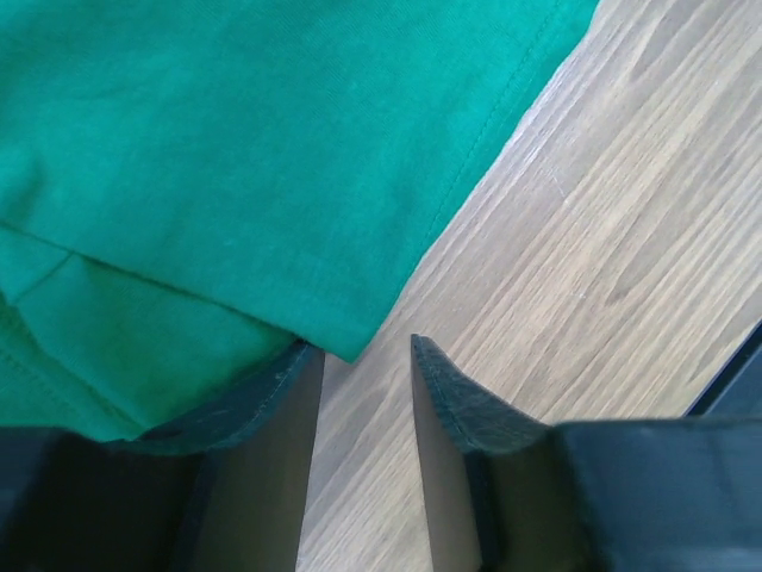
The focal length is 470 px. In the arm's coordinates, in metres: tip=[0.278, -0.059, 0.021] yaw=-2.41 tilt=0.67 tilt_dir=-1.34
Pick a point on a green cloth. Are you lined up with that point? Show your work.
Green cloth: at (233, 173)
Spot straight below the gripper: (366, 343)
Error right in the picture ≈ -0.036 m
Error up in the picture ≈ 0.055 m
Picture right, in the arm's axes = (cos(yaw), sin(yaw)) = (cos(-2.41), sin(-2.41)) = (-0.744, -0.668)
Picture up, in the arm's axes = (-sin(yaw), cos(yaw)) = (0.668, -0.744)
Move = error right × picture right + error up × picture up = -0.036 × (-0.744, -0.668) + 0.055 × (0.668, -0.744) = (0.064, -0.017) m
New position = tip + move = (0.278, -0.059) + (0.064, -0.017) = (0.342, -0.076) m
Distance to move = √(0.064² + (-0.017)²) = 0.066 m
Lined up (within 0.02 m)? 0.066 ≥ 0.02, so no
